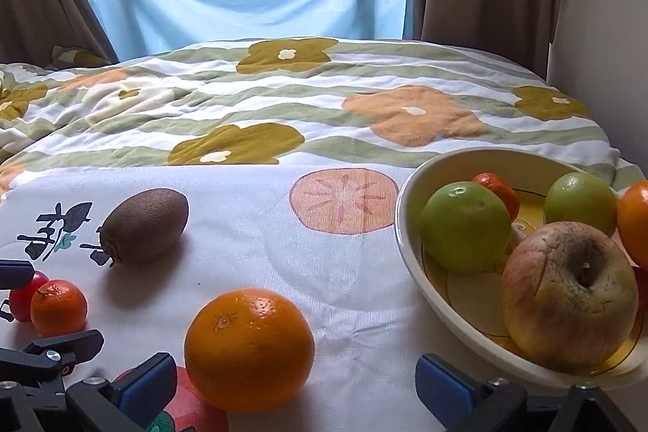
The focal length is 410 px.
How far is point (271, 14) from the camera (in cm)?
130.9
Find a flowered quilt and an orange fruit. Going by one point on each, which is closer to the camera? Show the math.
Flowered quilt: at (274, 101), depth ≈ 82.4 cm
Orange fruit: at (249, 343), depth ≈ 15.8 cm
Compare the depths: 15.8 < 82.4
Answer: orange fruit
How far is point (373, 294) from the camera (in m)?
0.225
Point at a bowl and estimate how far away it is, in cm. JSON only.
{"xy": [466, 302], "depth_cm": 20.8}
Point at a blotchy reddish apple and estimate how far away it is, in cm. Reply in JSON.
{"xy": [569, 287], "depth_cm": 14.0}
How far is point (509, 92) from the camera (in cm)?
84.7
